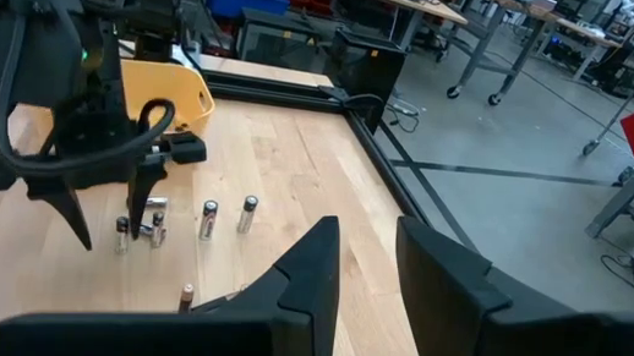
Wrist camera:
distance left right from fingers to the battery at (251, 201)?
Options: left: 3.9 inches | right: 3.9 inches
left: 3.9 inches
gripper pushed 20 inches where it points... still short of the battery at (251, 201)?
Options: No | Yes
No
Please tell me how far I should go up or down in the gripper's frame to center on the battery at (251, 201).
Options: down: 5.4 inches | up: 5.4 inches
down: 5.4 inches
